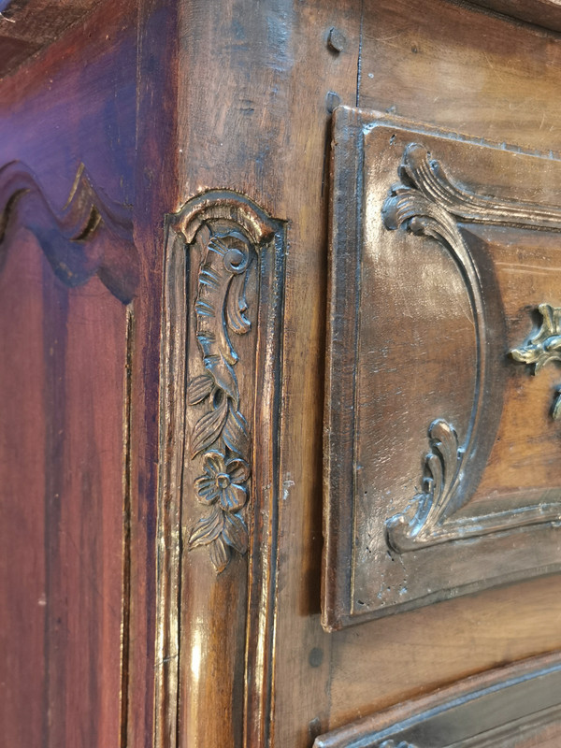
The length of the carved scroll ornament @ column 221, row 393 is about 0.145 m.
